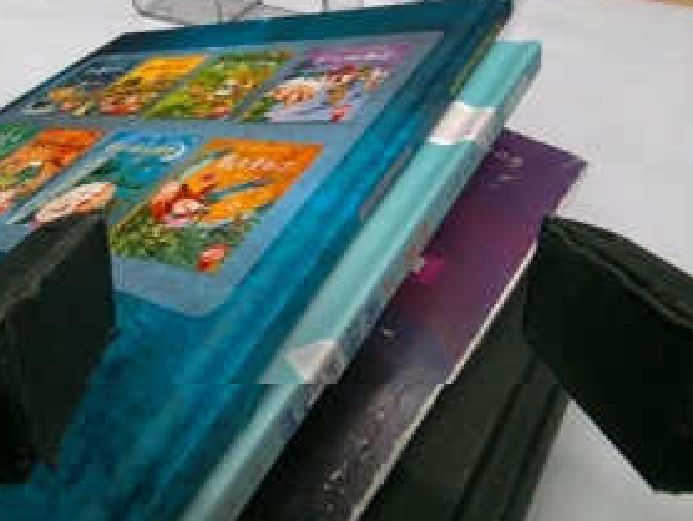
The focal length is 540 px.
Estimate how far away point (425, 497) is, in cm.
12.3
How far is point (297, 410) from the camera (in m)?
0.100
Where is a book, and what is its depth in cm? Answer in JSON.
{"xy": [312, 355], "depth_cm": 10.4}
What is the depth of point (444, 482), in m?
0.125
